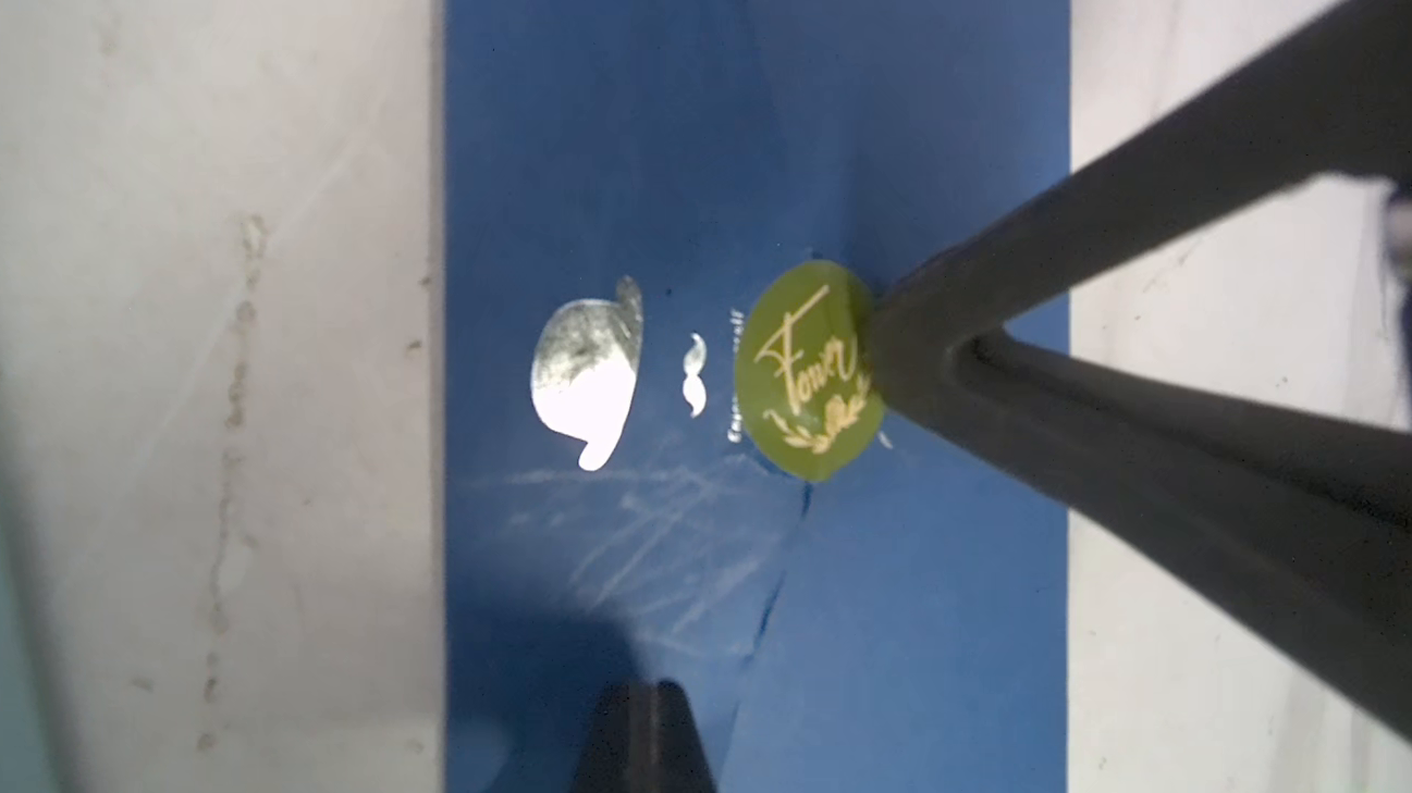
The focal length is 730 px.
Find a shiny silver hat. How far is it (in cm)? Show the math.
Pixel: (587, 385)
Edge pixels: (534, 359), (635, 379)
Size in the image = √((635 - 534)² + (379 - 359)²) = 103 px
True size ≈ 1.4 cm
Distance from the camera = focal length · true size / size in the image = 730 · 1.4 / 103 = 9.9 cm
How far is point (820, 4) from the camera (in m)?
0.112
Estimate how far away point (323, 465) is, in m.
0.084
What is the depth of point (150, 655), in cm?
7.9
